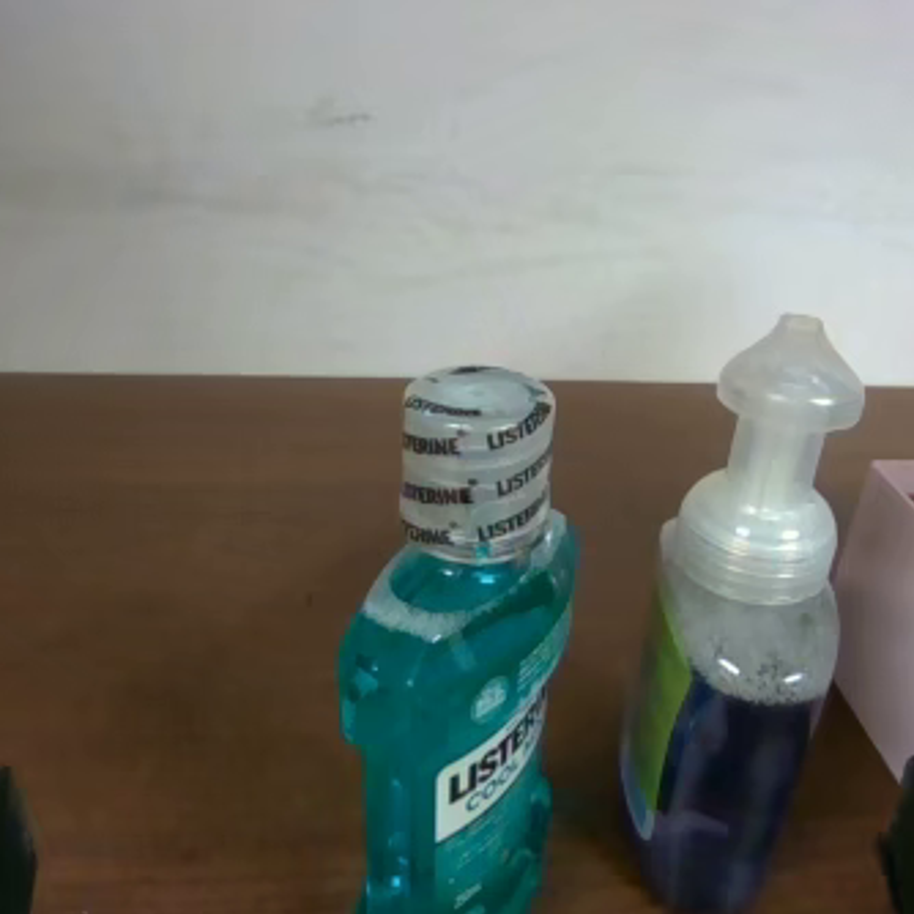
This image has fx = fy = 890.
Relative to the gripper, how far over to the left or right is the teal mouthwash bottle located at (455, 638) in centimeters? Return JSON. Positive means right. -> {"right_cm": -0.2}
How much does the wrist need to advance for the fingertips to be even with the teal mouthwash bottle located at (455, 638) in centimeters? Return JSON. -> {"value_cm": 7.9}
